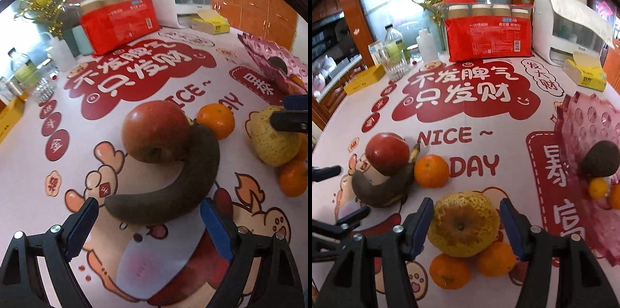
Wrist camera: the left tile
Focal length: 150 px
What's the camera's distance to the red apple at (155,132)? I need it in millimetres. 113 mm
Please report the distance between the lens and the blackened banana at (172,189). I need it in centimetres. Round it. 12 cm
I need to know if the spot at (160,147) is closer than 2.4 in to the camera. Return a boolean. false
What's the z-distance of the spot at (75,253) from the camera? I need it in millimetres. 61 mm
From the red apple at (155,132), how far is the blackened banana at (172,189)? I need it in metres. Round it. 0.05 m
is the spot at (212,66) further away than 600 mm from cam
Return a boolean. false
